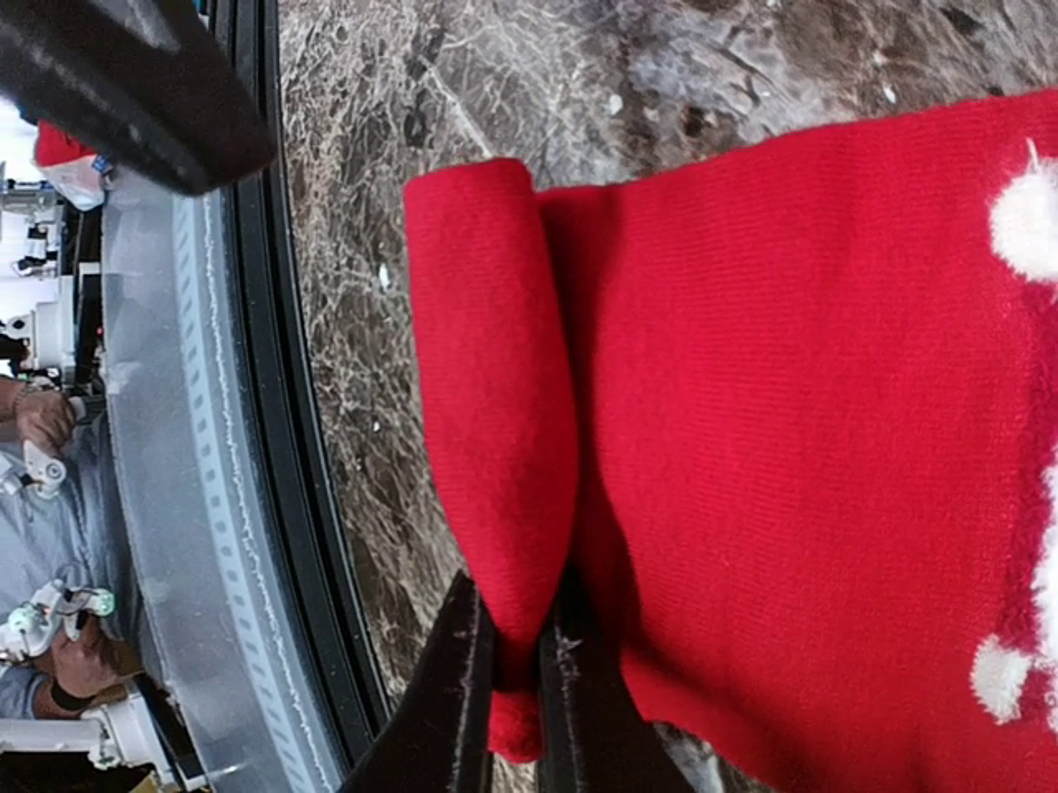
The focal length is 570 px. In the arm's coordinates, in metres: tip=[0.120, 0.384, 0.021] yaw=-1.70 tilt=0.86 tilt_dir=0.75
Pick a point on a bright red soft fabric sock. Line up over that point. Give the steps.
Bright red soft fabric sock: at (744, 384)
Spot straight below the gripper: (546, 586)
Gap right in the picture ≈ 0.030 m
Gap up in the picture ≈ 0.033 m
Picture right, in the arm's axes = (cos(yaw), sin(yaw)) = (cos(-1.70), sin(-1.70)) = (-0.129, -0.992)
Picture up, in the arm's axes = (-sin(yaw), cos(yaw)) = (0.992, -0.129)
Move = gap right · picture right + gap up · picture up = 0.030 · (-0.129, -0.992) + 0.033 · (0.992, -0.129) = (0.029, -0.034) m
New position = tip + move = (0.120, 0.384) + (0.029, -0.034) = (0.149, 0.350) m
Distance to move = √(0.029² + (-0.034)²) = 0.045 m
Lined up before moving (within 0.02 m)? 0.045 ≥ 0.02, so no
